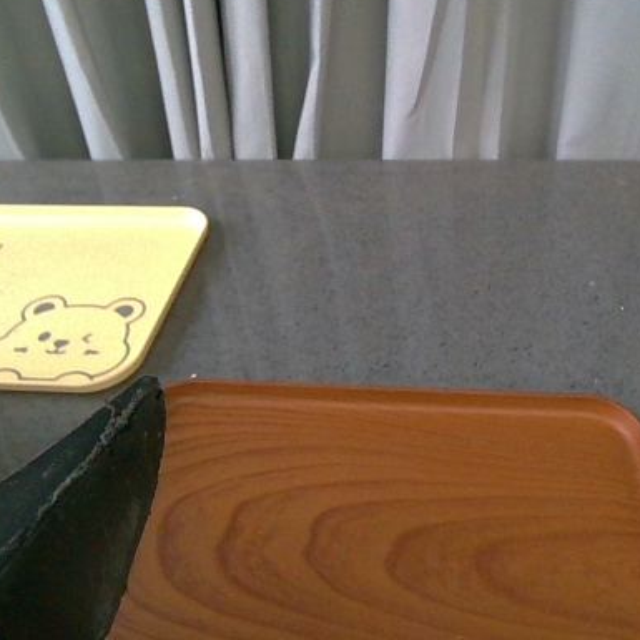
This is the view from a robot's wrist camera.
### How does the arm need to move the fingertips, in the gripper frame, to reach the wooden tray at (320, 514)?
Left by 43 mm, down by 228 mm, forward by 157 mm

